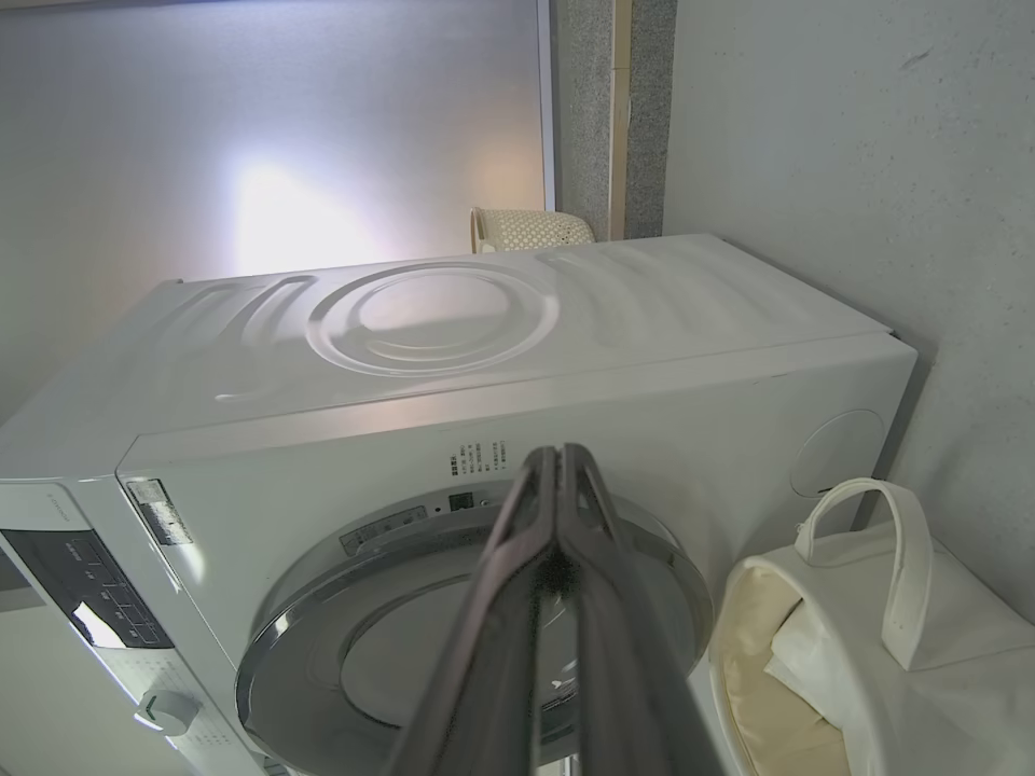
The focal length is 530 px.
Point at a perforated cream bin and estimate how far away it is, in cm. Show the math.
Location: (530, 230)
Endpoints: (470, 230), (591, 230)
Apparent size = 591 − 470 = 121 px
Real size ≈ 24.0 cm
Distance = focal length × real size / apparent size = 530 × 24.0 / 121 = 105.1 cm
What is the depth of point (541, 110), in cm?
121.6
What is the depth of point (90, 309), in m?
1.092
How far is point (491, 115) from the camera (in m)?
1.189
